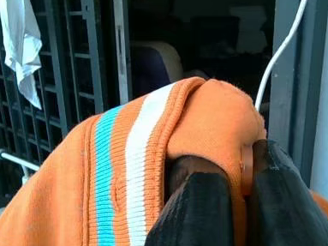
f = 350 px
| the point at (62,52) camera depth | 46.8 inches |
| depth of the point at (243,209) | 3.0 inches |
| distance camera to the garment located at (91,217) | 4.1 inches |
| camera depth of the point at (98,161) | 4.1 inches |
